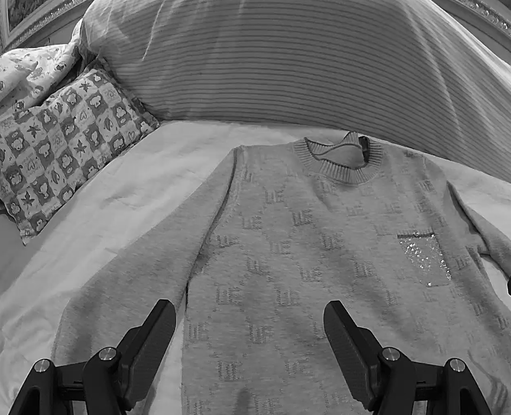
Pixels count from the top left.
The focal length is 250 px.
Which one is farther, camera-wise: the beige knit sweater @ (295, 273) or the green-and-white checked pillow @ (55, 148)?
The green-and-white checked pillow

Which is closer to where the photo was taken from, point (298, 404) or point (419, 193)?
Point (298, 404)

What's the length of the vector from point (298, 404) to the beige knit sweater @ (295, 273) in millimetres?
134 mm

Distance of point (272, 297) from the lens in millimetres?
232 mm

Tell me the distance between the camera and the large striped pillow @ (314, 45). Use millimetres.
362 mm

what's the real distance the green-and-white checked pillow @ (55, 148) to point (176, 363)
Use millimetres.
407 mm

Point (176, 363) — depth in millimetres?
177 mm

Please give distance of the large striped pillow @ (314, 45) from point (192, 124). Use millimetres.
280 mm

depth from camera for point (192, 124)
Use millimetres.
478 mm

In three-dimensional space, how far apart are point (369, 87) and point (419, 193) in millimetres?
197 mm

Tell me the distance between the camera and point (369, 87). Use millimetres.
363 mm

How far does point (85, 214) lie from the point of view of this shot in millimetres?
321 mm

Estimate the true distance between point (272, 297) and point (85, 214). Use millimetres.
304 mm

